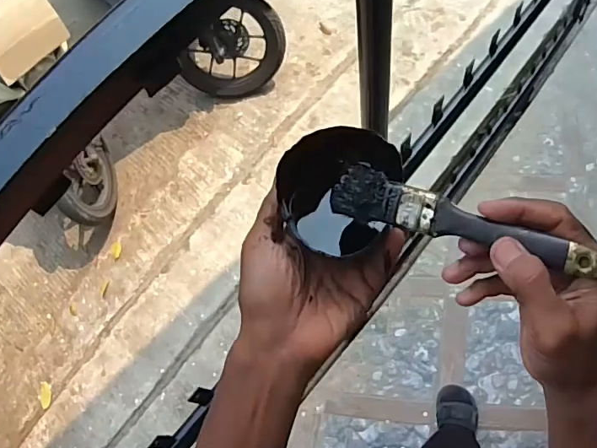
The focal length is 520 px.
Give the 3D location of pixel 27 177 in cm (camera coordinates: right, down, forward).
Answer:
(-14.7, -2.4, 25.3)

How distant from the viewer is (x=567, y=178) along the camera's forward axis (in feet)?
5.00

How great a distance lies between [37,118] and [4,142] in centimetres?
2.3

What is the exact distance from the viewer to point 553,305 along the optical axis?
251 mm

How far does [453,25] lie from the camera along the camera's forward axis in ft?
6.47

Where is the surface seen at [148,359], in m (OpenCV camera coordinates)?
(-0.502, 0.448, 1.638)

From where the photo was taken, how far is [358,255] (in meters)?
0.36

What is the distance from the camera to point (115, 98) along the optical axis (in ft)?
0.89

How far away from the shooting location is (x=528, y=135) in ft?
5.44

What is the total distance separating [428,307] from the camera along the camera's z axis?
4.847 ft

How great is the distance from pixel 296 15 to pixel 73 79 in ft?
6.69

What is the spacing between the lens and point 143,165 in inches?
77.99

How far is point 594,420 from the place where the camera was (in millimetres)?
267

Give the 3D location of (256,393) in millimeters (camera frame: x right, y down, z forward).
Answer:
(-29, 110, 324)

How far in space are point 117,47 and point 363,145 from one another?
0.554 ft
